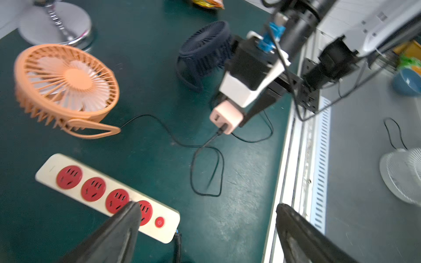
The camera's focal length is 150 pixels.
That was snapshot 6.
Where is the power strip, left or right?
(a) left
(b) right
(a)
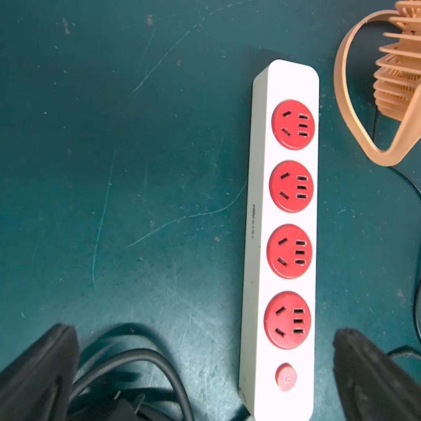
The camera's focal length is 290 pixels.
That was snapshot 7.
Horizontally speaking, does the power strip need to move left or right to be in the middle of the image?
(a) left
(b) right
(a)
